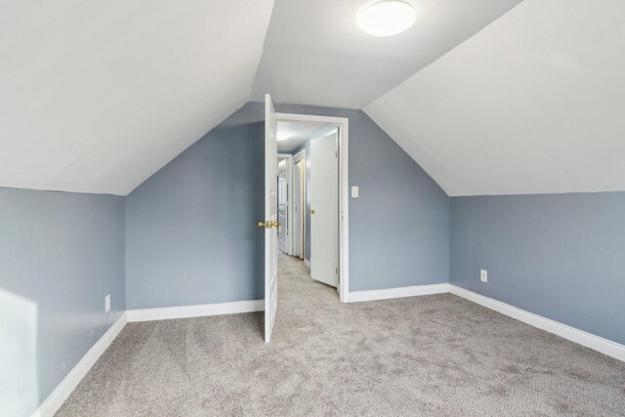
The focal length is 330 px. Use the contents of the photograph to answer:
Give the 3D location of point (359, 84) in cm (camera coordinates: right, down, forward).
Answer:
(41, -106, 280)

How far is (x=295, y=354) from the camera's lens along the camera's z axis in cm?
225

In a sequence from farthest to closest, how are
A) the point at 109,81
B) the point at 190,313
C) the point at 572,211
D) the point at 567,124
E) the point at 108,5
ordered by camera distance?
1. the point at 190,313
2. the point at 572,211
3. the point at 567,124
4. the point at 109,81
5. the point at 108,5

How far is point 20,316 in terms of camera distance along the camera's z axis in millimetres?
1385

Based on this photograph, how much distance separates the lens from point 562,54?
1706 millimetres

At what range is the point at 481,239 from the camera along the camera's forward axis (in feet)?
10.9

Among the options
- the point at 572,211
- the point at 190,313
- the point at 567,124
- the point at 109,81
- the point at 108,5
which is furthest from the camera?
the point at 190,313

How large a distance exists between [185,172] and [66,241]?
134 centimetres

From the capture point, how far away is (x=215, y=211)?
3094 millimetres

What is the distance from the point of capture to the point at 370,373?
6.59ft

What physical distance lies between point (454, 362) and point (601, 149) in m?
1.62

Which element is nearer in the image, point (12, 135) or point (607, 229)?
point (12, 135)

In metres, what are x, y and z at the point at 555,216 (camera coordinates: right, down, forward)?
(1.94, 0.06, 2.61)

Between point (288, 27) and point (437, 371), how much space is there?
227 centimetres

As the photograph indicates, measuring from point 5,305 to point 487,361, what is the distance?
8.48 feet

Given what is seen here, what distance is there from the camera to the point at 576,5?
4.84ft

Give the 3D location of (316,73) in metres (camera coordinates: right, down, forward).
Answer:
(0.03, -1.07, 2.60)

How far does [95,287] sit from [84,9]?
1916mm

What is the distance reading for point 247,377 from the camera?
1.97m

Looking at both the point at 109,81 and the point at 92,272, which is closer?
the point at 109,81

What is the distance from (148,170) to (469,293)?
3353mm

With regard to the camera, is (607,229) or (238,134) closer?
(607,229)

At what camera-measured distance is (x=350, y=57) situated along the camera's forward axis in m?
2.32
